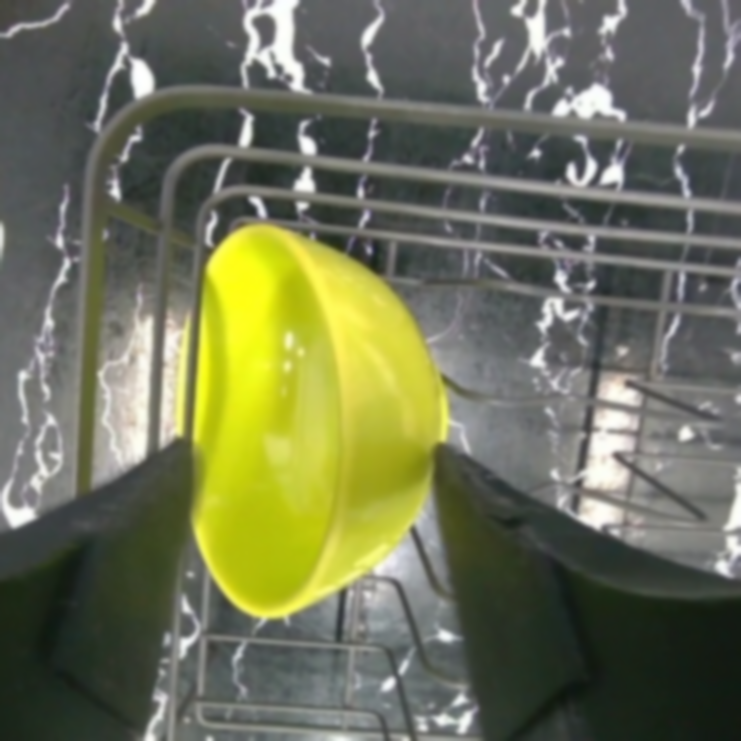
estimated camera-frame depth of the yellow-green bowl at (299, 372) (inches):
8.4
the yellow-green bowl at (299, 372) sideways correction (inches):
0.3 left
